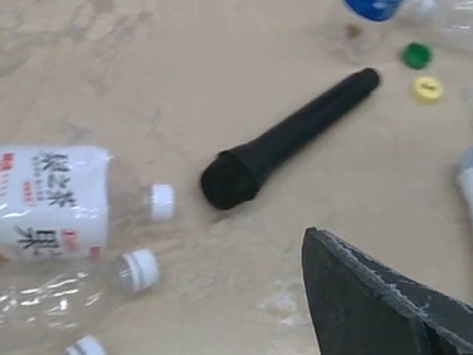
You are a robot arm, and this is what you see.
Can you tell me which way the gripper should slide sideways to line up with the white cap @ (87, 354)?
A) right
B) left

B

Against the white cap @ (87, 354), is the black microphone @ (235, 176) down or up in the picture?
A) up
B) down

A

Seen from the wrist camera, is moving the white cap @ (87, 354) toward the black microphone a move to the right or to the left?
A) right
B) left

A

